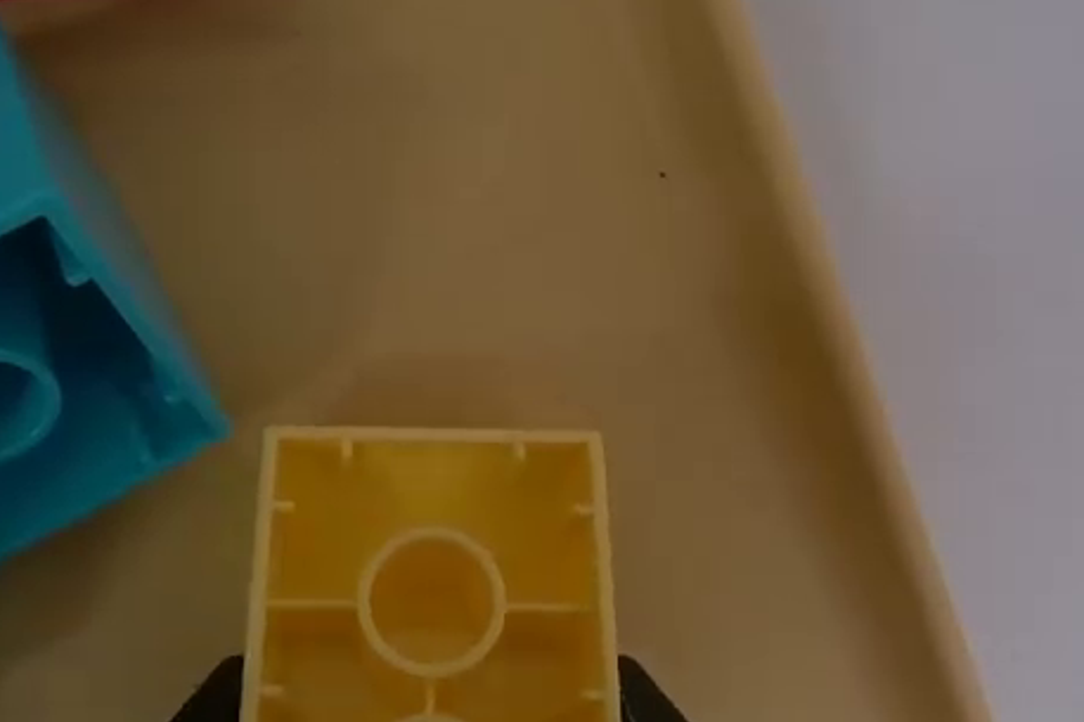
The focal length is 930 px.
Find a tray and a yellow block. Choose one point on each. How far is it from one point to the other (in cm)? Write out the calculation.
Tray: pixel (817, 299), depth: about 10.1 cm
Yellow block: pixel (429, 680), depth: about 8.0 cm
Difference across the image: about 5.5 cm
Depth difference = 10.1 - 8.0 = 2.1 cm
Straight-line distance = sqrt(difference across the image^2 + depth difference^2) = sqrt(5.5^2 + 2.1^2) = 5.9 cm
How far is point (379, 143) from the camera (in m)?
0.096
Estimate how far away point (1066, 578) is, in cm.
11.4
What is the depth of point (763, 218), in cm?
10.1
